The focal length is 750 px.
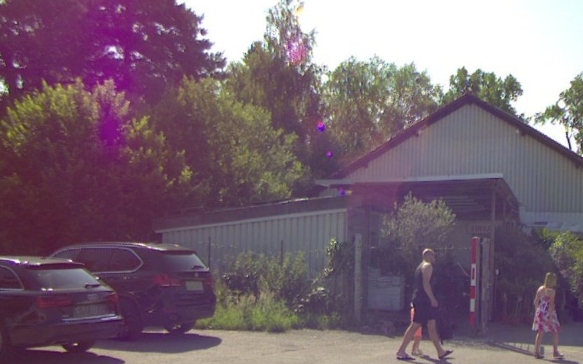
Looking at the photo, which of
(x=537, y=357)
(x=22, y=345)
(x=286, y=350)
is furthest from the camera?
(x=286, y=350)

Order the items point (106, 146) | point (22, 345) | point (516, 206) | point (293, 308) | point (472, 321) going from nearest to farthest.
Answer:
1. point (22, 345)
2. point (472, 321)
3. point (293, 308)
4. point (106, 146)
5. point (516, 206)

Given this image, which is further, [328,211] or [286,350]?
[328,211]

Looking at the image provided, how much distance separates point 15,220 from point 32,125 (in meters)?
2.39

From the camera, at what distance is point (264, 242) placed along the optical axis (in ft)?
65.3

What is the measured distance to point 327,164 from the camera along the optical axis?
128ft

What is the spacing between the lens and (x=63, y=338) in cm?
1048

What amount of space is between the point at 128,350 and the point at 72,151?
869 centimetres

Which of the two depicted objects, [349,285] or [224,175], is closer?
[349,285]

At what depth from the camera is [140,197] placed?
2071cm

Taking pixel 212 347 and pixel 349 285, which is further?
pixel 349 285

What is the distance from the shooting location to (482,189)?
67.2 ft

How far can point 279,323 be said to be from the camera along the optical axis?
604 inches

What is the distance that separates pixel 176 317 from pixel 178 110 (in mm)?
12474

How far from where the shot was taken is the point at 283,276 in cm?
1728

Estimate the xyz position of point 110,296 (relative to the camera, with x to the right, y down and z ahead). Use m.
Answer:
(-2.64, 1.64, 11.28)

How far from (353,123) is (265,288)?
29152mm

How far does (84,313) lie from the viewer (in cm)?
1070

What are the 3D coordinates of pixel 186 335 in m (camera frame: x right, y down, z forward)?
(-1.98, 2.83, 14.34)

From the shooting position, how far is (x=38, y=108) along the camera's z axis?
67.1 feet

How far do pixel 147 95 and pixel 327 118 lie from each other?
15.0m

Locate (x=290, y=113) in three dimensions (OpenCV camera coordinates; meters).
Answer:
(0.06, -3.55, 41.63)

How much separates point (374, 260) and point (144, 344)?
28.7 feet
